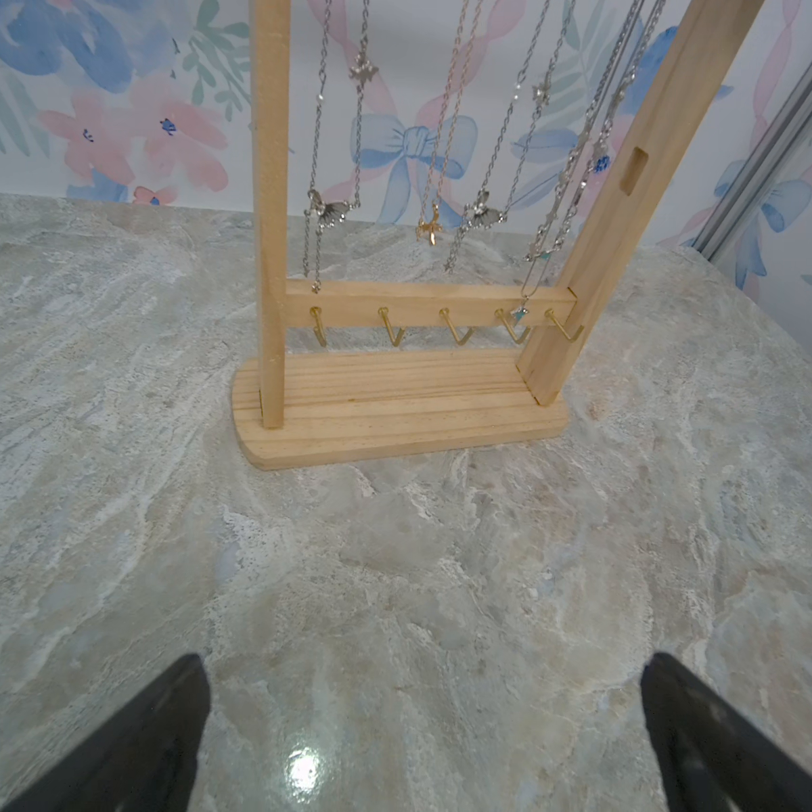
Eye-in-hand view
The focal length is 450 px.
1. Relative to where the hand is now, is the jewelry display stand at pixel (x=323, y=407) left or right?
left
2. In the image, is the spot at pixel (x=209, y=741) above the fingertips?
no
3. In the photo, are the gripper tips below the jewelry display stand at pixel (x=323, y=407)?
yes
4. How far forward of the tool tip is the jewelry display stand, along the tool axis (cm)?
21.5
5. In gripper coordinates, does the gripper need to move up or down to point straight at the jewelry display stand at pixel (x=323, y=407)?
down
